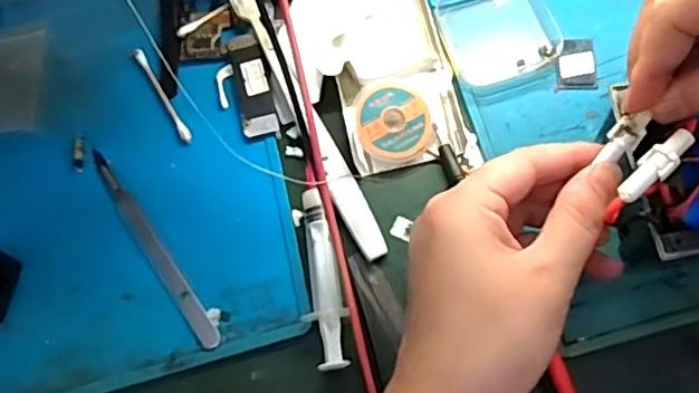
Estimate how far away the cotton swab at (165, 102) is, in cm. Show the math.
Edge pixels: (136, 49), (190, 145)
Physical span parallel to the image plane ≈ 6.3 cm
Apparent span = √((190 - 136)² + (145 - 49)²) = 110 px
Focal length ≈ 630 px
Distance from the camera = focal length × physical span / apparent span = 630 × 6.3 / 110 = 36.1 cm
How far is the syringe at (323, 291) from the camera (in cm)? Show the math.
Edge pixels: (316, 187), (336, 370)
Physical span parallel to the image plane ≈ 9.0 cm
Apparent span = √((336 - 316)² + (370 - 187)²) = 184 px
Distance from the camera = focal length × physical span / apparent span = 630 × 9.0 / 184 = 30.8 cm
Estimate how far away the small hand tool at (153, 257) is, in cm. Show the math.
Edge pixels: (92, 156), (216, 348)
Physical span parallel to the image plane ≈ 11.7 cm
Apparent span = √((216 - 92)² + (348 - 156)²) = 229 px
Distance from the camera = focal length × physical span / apparent span = 630 × 11.7 / 229 = 32.2 cm
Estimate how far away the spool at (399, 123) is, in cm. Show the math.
Edge pixels: (394, 81), (394, 164)
Physical span parallel to the image plane ≈ 4.5 cm
Apparent span = 164 - 81 = 83 px
Distance from the camera = focal length × physical span / apparent span = 630 × 4.5 / 83 = 34.2 cm
